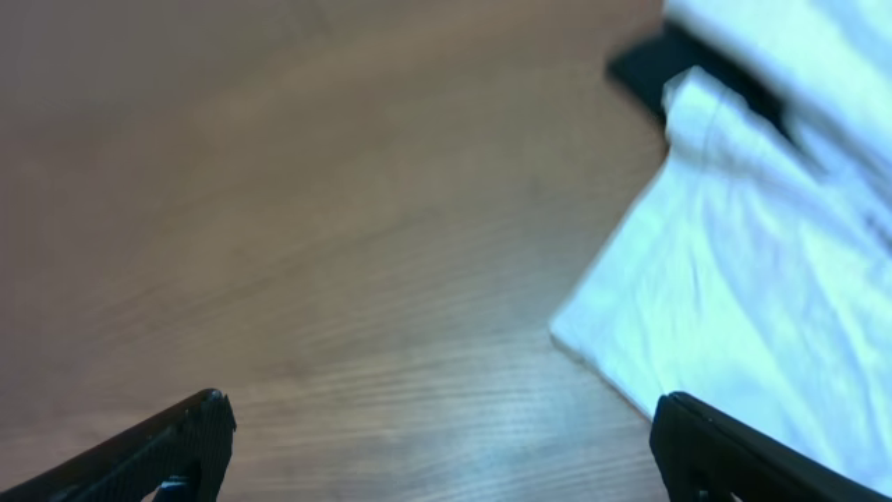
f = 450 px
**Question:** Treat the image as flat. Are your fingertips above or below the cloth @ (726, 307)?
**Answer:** below

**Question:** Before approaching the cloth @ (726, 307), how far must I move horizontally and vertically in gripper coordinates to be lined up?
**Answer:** right 0.171 meters, down 0.073 meters

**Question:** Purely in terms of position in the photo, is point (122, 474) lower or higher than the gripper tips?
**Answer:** lower

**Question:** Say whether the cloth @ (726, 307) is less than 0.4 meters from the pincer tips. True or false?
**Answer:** true

